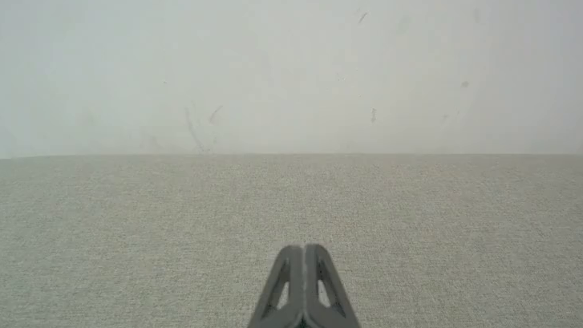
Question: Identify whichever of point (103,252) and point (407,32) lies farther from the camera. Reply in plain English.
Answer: Looks like point (407,32).

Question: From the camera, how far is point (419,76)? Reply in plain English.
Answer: The depth is 55.7 centimeters.

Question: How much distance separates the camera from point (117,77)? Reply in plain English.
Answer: Approximately 56.8 centimeters.

